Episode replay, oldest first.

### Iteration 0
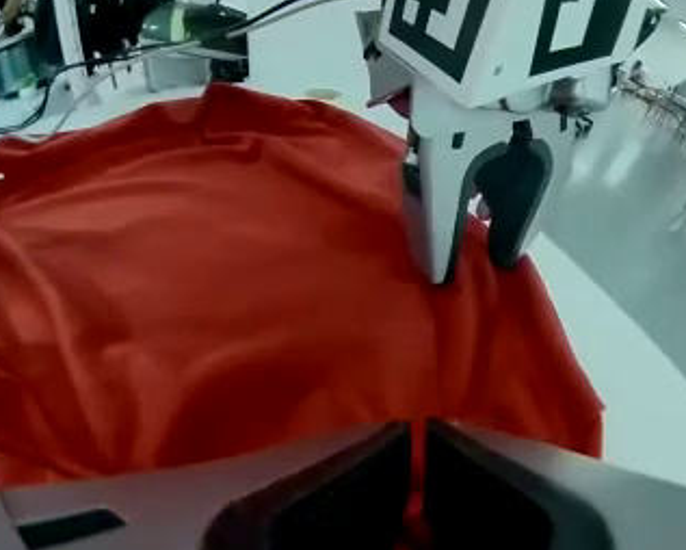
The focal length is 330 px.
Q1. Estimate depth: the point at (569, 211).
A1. 121.3 cm from the camera.


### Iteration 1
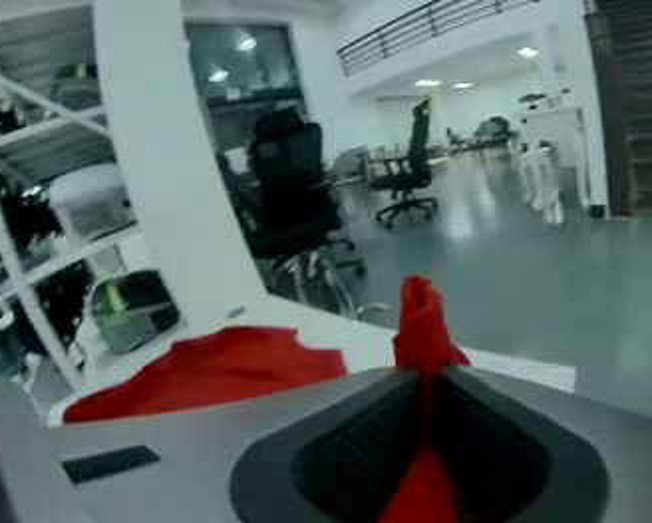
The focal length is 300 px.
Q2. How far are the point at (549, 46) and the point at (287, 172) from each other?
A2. Somewhere around 499.2 cm.

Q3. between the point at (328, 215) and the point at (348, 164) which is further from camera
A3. I'd go with the point at (348, 164).

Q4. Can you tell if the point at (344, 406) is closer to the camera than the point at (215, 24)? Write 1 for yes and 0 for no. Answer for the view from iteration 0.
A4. 1

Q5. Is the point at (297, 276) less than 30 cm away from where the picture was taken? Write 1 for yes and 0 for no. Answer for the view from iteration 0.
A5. 1


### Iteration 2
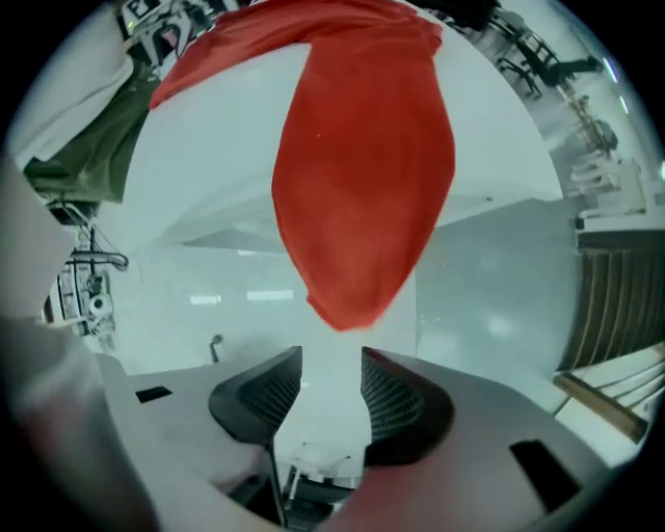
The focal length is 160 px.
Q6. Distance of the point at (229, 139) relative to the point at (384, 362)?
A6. Estimated: 20.1 cm.


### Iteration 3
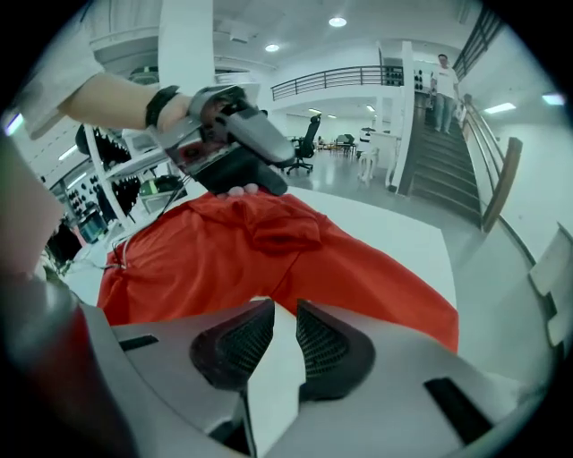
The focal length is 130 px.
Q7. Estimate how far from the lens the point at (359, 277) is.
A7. Approximately 14.3 cm.

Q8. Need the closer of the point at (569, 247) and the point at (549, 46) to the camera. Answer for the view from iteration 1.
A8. The point at (569, 247), I think.

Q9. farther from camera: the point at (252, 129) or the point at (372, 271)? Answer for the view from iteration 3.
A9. The farther one is the point at (372, 271).

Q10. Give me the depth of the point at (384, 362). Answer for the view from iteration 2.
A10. About 8.4 cm.

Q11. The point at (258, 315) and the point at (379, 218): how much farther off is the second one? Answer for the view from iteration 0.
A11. 5.5 cm, approximately.

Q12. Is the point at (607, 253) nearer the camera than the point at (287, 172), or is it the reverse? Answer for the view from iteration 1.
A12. Looks like the point at (607, 253).

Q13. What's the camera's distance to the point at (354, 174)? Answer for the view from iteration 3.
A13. The camera is 226.4 cm from the point at (354, 174).

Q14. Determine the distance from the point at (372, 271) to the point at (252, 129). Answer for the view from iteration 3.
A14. Estimated: 19.6 cm.

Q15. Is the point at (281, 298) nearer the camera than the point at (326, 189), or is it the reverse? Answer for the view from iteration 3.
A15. It looks like the point at (281, 298) is nearer.

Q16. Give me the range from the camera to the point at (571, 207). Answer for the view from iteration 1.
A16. Depth: 169.1 cm.

